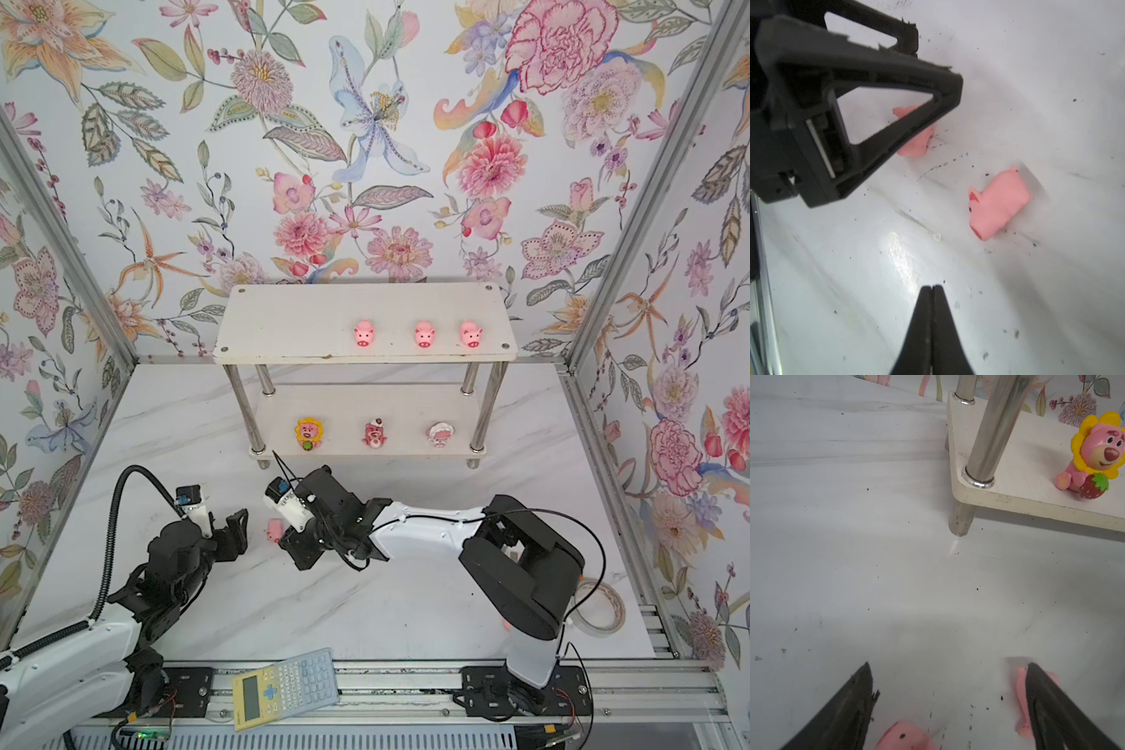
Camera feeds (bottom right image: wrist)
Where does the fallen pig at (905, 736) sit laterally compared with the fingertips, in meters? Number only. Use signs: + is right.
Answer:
-0.03
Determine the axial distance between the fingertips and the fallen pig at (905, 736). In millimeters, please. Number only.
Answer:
7
